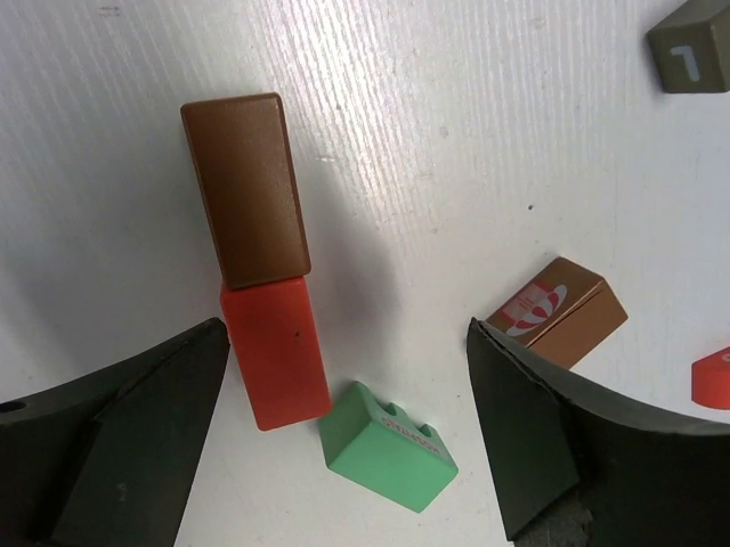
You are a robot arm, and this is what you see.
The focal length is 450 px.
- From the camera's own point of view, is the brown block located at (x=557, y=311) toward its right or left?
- right
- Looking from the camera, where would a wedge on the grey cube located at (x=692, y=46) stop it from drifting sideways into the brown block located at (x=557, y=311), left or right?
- left
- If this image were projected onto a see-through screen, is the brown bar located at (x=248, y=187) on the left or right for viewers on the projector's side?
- left
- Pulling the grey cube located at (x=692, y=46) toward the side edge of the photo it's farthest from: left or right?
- left
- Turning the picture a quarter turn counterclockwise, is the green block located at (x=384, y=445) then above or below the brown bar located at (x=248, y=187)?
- above
